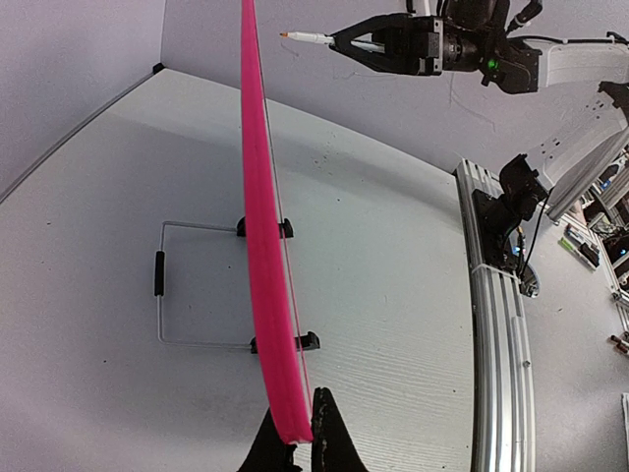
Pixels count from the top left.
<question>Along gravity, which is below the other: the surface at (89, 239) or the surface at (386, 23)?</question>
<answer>surface at (89, 239)</answer>
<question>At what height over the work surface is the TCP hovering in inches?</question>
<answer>9.6</answer>
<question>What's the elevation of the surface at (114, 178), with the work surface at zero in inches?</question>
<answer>0.0</answer>
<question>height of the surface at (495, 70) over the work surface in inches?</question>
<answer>11.1</answer>
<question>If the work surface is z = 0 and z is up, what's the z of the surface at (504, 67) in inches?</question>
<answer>11.5</answer>
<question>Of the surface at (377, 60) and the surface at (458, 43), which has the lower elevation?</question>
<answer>surface at (377, 60)</answer>
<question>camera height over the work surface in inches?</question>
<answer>13.6</answer>
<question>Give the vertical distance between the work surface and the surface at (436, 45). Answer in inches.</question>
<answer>11.2</answer>
